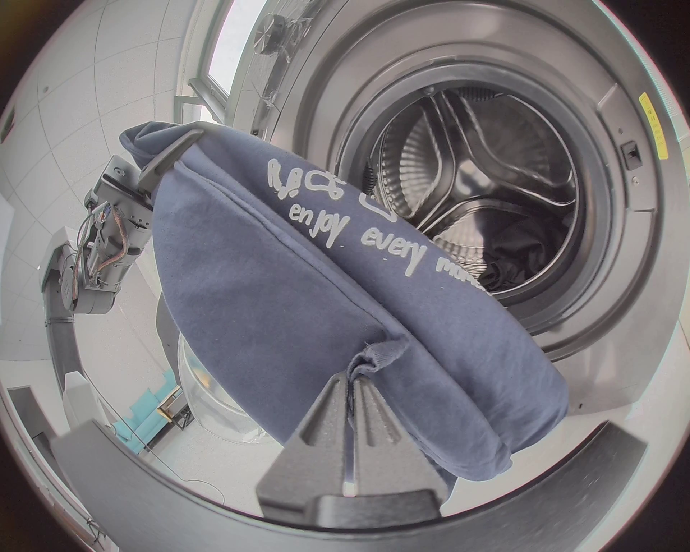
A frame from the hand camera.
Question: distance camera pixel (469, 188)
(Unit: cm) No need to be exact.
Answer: Around 35 centimetres.

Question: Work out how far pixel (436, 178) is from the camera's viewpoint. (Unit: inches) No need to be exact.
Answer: About 15 inches from the camera.

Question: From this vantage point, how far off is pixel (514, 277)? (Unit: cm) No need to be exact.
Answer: Roughly 23 centimetres from the viewpoint.

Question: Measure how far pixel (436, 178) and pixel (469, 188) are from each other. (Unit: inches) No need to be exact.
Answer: I get 3 inches.

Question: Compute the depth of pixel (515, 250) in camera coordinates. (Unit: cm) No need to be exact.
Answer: Depth: 24 centimetres.

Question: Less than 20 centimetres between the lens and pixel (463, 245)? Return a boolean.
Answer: False

